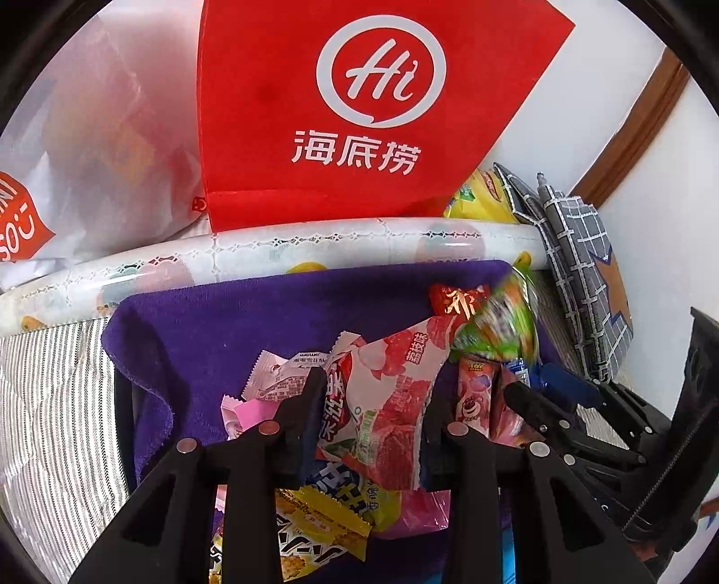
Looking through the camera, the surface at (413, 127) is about 0.165 metres away.
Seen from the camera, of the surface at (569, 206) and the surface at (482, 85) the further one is the surface at (569, 206).
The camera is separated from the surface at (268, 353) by 0.174 metres.
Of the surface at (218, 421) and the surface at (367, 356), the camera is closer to the surface at (367, 356).
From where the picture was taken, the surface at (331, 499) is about 0.094 metres away.
